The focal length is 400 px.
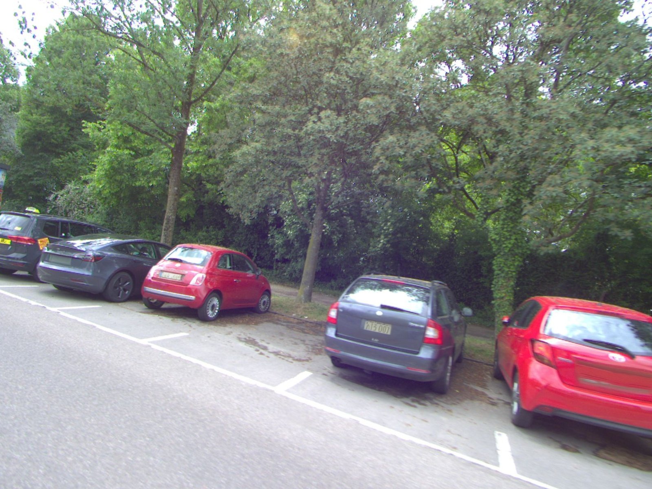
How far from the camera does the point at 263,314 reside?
33.7 ft

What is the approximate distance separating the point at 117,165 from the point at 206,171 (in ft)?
13.7

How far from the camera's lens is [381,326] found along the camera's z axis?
507 cm

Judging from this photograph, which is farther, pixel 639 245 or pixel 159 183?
pixel 159 183

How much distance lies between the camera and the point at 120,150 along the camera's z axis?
71.7 ft

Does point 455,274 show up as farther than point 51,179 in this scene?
No

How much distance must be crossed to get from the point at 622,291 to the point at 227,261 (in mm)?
11130

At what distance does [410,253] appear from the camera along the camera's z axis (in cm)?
1602

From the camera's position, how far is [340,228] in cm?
1651

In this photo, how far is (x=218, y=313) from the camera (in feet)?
27.6

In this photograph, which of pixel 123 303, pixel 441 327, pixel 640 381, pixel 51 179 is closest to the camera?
pixel 640 381

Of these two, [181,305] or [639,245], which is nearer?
[181,305]

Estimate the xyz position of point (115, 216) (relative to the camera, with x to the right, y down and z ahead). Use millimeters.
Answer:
(-12454, -1573, 23908)

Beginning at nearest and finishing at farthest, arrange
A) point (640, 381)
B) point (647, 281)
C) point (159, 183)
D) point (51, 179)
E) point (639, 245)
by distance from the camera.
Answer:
point (640, 381) < point (647, 281) < point (639, 245) < point (159, 183) < point (51, 179)

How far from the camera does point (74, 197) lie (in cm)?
2732

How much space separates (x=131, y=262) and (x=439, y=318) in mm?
6970

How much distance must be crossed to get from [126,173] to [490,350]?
61.2 feet

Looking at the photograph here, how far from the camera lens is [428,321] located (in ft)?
16.0

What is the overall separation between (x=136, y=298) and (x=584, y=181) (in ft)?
31.3

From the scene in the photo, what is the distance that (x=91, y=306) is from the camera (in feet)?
25.9

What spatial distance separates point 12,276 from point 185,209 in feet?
36.3

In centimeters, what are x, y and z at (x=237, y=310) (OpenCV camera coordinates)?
(-225, 163, 1027)

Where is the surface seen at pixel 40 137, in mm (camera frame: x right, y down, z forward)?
(-20215, -7276, 28829)
